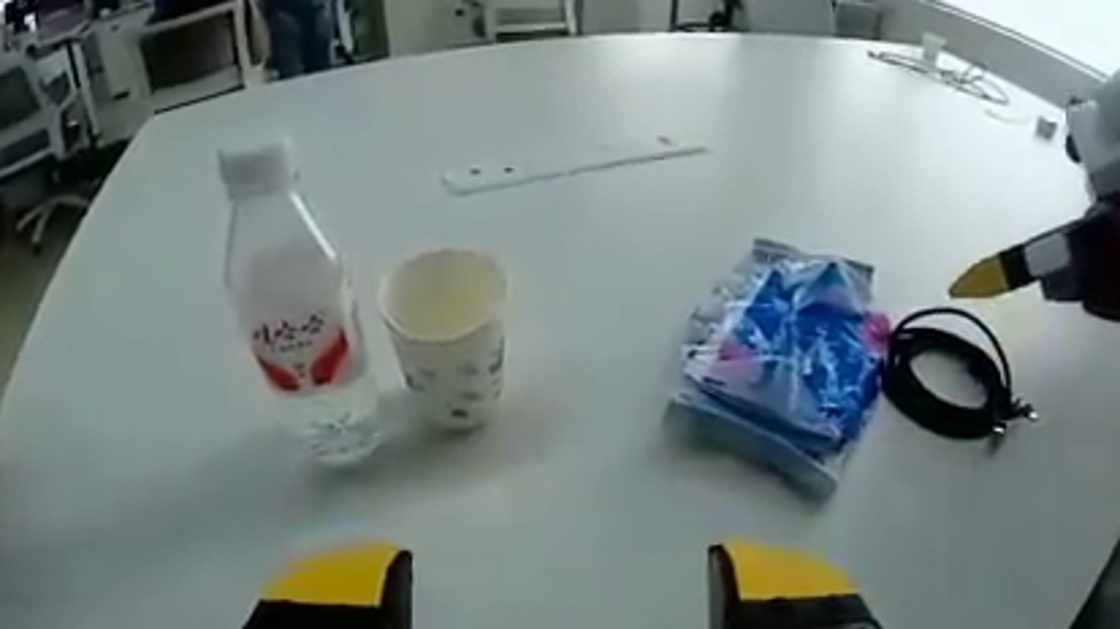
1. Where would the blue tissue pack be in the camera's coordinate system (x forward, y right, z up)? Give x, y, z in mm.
[318, 135, -23]
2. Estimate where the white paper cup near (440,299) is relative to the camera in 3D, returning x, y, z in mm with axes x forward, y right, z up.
[306, -65, 1]
